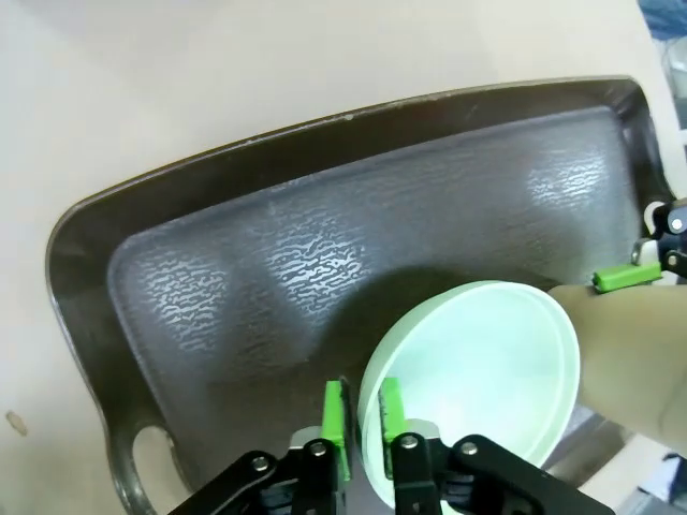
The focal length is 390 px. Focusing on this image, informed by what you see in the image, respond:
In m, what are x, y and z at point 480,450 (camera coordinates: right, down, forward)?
(0.038, 0.048, 0.090)

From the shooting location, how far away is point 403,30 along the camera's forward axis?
18.2 cm

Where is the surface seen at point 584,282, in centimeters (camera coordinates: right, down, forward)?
(17.7, 1.2, 24.0)

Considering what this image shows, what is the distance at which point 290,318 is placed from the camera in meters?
0.17

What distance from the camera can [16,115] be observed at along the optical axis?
0.12m

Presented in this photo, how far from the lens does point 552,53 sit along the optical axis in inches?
9.01

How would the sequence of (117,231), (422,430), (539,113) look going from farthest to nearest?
(539,113), (117,231), (422,430)

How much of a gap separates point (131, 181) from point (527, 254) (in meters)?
0.21

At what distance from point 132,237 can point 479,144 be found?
0.18 metres

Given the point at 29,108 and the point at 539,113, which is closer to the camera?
the point at 29,108

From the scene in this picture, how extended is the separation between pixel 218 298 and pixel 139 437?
77 mm

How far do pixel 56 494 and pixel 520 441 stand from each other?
9.49 inches

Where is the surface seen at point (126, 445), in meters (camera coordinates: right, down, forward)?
(-0.096, 0.083, 0.148)

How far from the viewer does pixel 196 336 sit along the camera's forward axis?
0.16 meters

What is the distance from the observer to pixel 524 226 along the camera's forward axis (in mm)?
217

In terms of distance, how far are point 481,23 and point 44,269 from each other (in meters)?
0.27

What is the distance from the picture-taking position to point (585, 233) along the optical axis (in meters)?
0.24

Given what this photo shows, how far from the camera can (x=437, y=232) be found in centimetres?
19.8

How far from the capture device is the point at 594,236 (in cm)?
24.0

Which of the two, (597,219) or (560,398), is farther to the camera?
(597,219)

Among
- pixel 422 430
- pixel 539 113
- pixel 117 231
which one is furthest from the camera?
pixel 539 113

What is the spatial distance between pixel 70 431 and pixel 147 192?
0.389 ft
